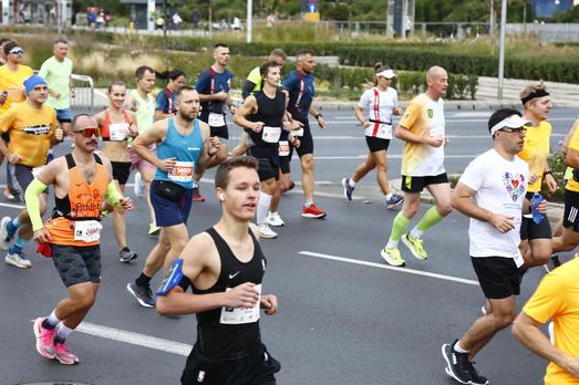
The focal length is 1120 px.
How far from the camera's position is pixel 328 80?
34.9 m

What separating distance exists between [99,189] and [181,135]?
1.58 meters

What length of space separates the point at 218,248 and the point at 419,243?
6428 millimetres

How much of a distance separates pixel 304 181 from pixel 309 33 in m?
40.7

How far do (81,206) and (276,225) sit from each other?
216 inches

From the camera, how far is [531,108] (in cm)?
936

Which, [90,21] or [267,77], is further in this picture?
[90,21]

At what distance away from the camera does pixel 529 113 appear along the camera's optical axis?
9.45 meters

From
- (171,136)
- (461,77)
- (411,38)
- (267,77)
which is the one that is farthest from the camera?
(411,38)

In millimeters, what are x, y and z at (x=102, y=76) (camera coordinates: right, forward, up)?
(-5737, 34175, 3547)

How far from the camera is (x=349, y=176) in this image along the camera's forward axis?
17369 millimetres

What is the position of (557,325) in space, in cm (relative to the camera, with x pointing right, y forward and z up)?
(129, 540, -64)

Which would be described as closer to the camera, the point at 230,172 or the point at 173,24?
the point at 230,172

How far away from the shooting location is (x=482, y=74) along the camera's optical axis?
1644 inches

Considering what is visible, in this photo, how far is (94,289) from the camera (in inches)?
313

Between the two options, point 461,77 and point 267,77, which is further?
point 461,77

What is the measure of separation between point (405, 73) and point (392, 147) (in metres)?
12.5

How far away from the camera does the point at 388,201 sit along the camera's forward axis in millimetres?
14659

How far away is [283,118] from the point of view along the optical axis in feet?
41.6

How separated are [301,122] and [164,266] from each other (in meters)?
4.46

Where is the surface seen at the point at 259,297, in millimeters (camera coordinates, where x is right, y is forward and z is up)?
(-145, 5428, -507)

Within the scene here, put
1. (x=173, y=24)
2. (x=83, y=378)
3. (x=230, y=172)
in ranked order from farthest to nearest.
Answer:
(x=173, y=24)
(x=83, y=378)
(x=230, y=172)

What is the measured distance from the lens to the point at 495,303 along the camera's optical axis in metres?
7.56
